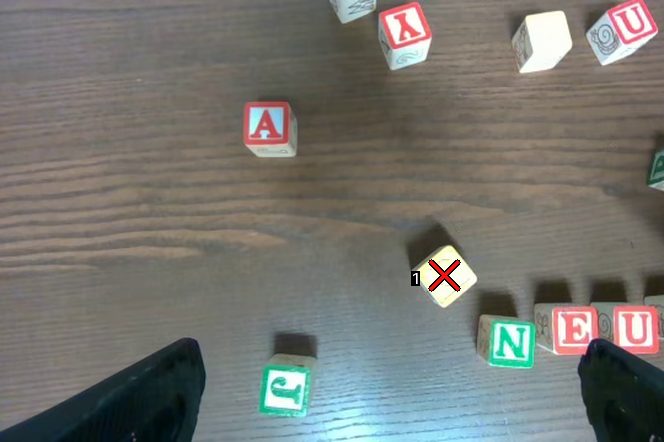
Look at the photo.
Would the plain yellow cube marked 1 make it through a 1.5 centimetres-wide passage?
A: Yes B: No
B

